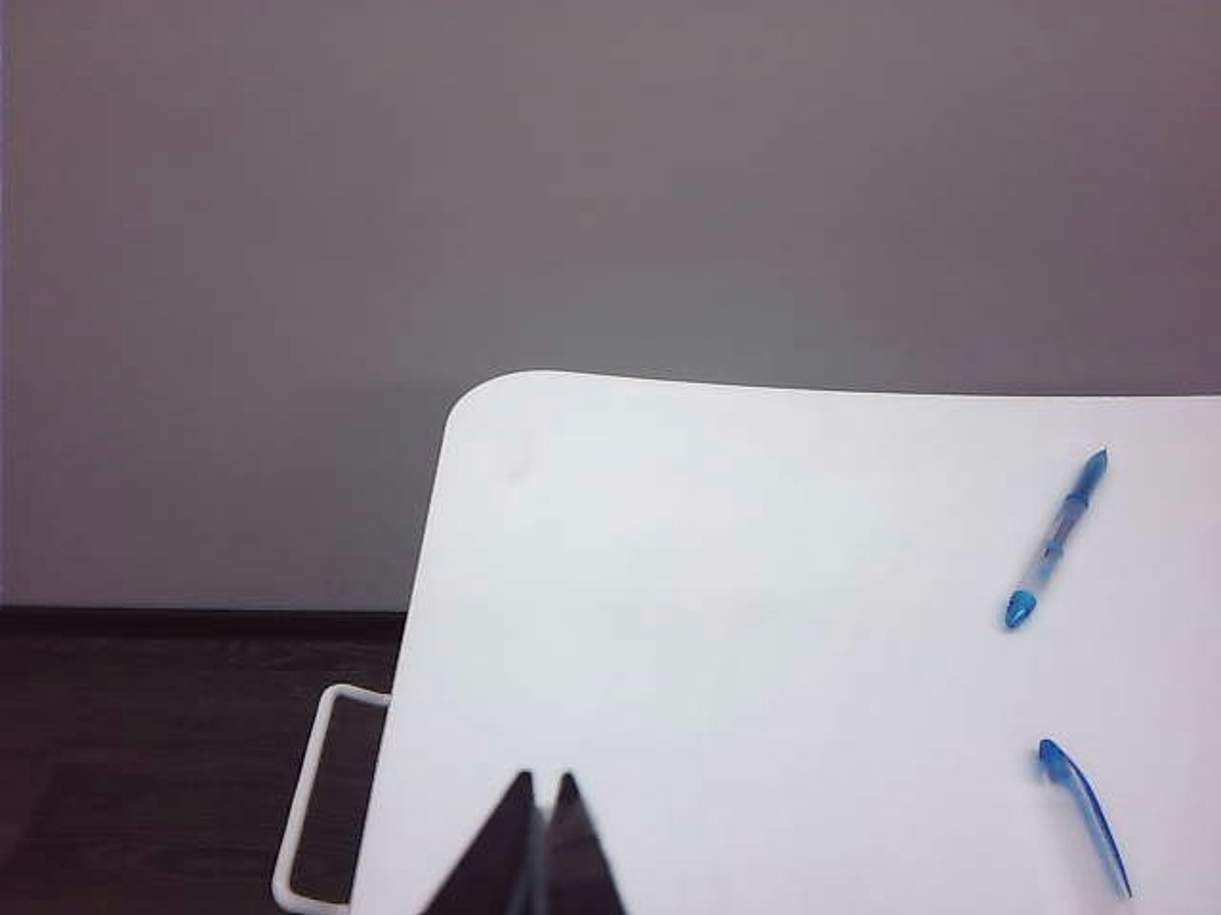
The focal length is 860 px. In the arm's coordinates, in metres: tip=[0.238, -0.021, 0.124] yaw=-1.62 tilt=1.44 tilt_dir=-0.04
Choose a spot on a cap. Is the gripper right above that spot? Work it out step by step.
Cap: at (1082, 811)
Where the gripper would land: below the image
Error right in the image ≈ 0.158 m
Error up in the image ≈ 0.113 m
Image right, in the arm's axes = (cos(yaw), sin(yaw)) = (cos(-1.62), sin(-1.62)) = (-0.049, -0.999)
Image up, in the arm's axes = (-sin(yaw), cos(yaw)) = (0.999, -0.049)
Move = error right × image right + error up × image up = 0.158 × (-0.049, -0.999) + 0.113 × (0.999, -0.049) = (0.105, -0.163) m
Goal = tip + move = (0.238, -0.021) + (0.105, -0.163) = (0.343, -0.184) m
Distance to move = √(0.105² + (-0.163)²) = 0.194 m
Lined up (within 0.02 m)? 0.194 ≥ 0.02, so no
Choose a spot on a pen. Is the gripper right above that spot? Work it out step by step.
Pen: at (1059, 540)
Where the gripper would land: below the image
Error right in the image ≈ 0.196 m
Error up in the image ≈ 0.241 m
Image right, in the arm's axes = (cos(yaw), sin(yaw)) = (cos(-1.62), sin(-1.62)) = (-0.049, -0.999)
Image up, in the arm's axes = (-sin(yaw), cos(yaw)) = (0.999, -0.049)
Move = error right × image right + error up × image up = 0.196 × (-0.049, -0.999) + 0.241 × (0.999, -0.049) = (0.231, -0.208) m
Goal = tip + move = (0.238, -0.021) + (0.231, -0.208) = (0.469, -0.229) m
Distance to move = √(0.231² + (-0.208)²) = 0.311 m
Lined up (within 0.02 m)? 0.311 ≥ 0.02, so no
